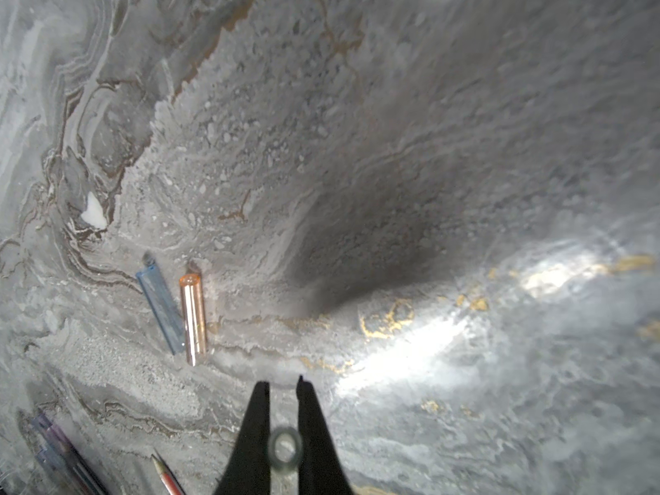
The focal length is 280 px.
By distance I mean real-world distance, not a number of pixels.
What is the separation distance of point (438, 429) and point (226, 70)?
150mm

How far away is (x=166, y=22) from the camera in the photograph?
0.093 meters

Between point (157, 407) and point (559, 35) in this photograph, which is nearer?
point (559, 35)

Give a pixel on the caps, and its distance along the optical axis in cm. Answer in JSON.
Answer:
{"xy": [193, 326], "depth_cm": 13.5}

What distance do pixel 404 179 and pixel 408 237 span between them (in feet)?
0.058

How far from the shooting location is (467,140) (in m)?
0.083

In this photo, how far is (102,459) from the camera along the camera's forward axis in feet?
0.818

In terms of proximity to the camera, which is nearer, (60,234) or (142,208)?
(142,208)

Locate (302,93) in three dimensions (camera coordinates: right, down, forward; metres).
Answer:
(-0.009, -0.047, 0.089)

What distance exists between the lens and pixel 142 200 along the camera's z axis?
12.4cm

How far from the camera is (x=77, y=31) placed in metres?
0.104

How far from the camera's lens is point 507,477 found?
11.6 cm

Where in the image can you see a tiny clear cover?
(285, 447)

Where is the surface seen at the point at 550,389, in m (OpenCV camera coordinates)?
(0.069, 0.042, 0.100)

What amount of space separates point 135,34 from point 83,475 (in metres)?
0.412

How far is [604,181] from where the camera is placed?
79 millimetres

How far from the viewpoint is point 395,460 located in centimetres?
13.0

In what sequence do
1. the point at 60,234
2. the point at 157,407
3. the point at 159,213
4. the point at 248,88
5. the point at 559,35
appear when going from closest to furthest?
1. the point at 559,35
2. the point at 248,88
3. the point at 159,213
4. the point at 60,234
5. the point at 157,407

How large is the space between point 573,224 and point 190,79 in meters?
0.129
